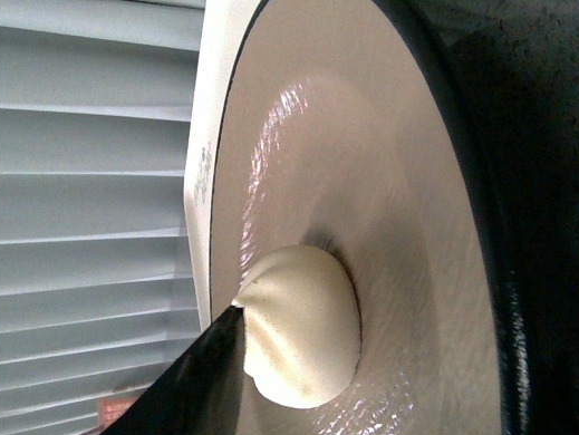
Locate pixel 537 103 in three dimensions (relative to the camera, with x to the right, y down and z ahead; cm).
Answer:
(6.1, -2.8, 10.7)

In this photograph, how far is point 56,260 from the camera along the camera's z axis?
81.2 centimetres

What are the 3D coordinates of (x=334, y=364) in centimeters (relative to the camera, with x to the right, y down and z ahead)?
(1.4, 4.6, 13.8)

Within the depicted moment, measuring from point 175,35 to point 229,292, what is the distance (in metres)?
0.400

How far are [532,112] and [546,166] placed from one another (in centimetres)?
1.4

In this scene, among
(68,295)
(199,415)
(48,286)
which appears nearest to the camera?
(199,415)

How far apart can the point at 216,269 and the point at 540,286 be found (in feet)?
0.605

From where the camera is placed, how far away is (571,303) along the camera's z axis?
0.100 m

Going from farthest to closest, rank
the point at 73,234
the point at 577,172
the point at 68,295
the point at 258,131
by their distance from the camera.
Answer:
the point at 68,295 → the point at 73,234 → the point at 258,131 → the point at 577,172

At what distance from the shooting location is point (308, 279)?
141mm

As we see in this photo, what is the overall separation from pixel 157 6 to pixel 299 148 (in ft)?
1.394

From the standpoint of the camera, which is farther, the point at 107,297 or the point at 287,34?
the point at 107,297

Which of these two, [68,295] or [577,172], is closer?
[577,172]

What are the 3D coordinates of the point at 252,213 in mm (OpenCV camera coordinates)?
(-19, -2, 229)

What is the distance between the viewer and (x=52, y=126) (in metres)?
0.624

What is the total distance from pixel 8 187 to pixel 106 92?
26.0cm

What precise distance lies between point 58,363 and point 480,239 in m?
1.171

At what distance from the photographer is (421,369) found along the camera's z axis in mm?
110

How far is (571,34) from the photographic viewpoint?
0.097 metres

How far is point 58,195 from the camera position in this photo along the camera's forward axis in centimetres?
72.4

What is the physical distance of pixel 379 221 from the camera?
0.433ft

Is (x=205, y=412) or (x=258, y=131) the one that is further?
(x=258, y=131)

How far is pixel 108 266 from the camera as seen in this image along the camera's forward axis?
855mm
